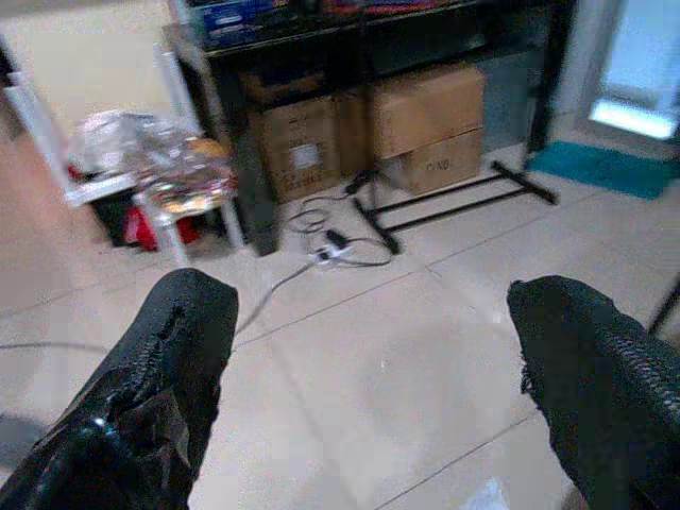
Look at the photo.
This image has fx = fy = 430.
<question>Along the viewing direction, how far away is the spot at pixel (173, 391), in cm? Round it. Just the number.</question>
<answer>7</answer>
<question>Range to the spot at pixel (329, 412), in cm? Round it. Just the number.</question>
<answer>99</answer>
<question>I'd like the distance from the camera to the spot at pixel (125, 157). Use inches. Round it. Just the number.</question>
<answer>58</answer>
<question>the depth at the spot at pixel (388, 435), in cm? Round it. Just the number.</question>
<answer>93</answer>
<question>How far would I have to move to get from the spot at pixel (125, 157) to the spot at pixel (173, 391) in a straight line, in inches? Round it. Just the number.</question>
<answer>63</answer>
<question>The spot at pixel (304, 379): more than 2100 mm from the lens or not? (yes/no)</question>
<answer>no</answer>
